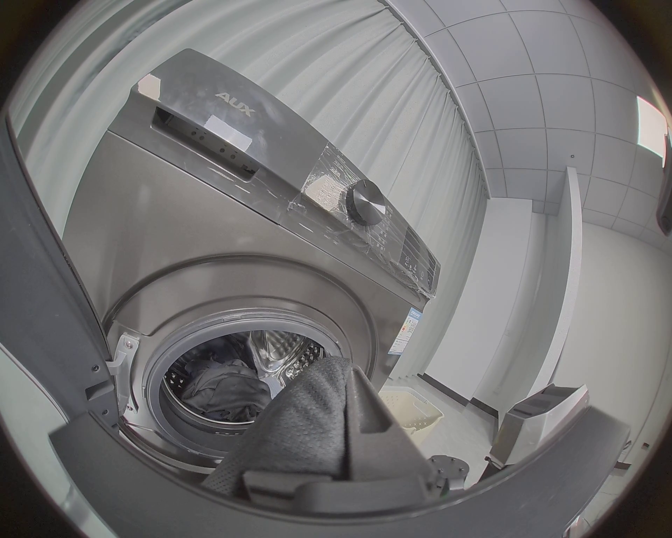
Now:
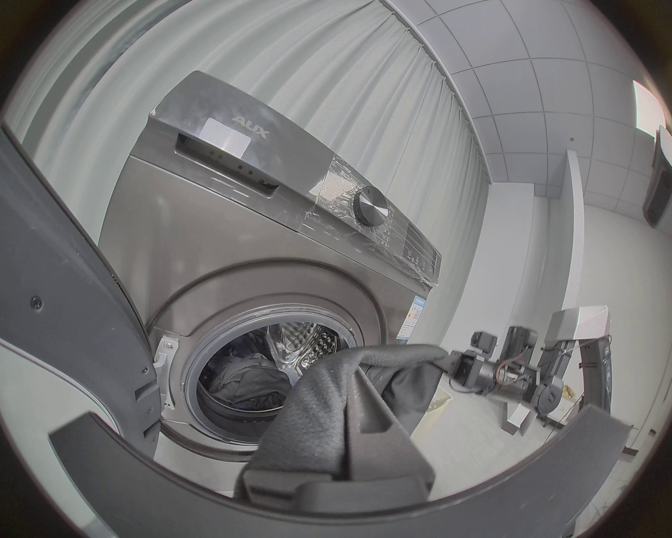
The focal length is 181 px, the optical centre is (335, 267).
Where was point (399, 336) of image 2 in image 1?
[391, 351]
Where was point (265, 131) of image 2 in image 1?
[250, 110]
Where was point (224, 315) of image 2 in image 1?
[189, 316]
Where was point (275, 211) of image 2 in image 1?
[254, 199]
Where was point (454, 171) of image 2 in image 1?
[453, 184]
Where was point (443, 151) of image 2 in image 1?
[444, 163]
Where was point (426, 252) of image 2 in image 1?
[424, 260]
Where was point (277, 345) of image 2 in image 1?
[261, 352]
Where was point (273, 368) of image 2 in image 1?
[253, 377]
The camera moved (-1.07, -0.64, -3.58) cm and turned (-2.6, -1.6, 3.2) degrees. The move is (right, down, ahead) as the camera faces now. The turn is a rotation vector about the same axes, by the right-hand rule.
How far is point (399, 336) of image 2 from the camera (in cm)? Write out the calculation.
In image 1: (391, 351)
Lens distortion: too large to triangulate
Depth by eye ≈ 39.8 cm
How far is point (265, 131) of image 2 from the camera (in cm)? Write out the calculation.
In image 1: (250, 110)
Lens distortion: too large to triangulate
Depth by eye ≈ 16.4 cm
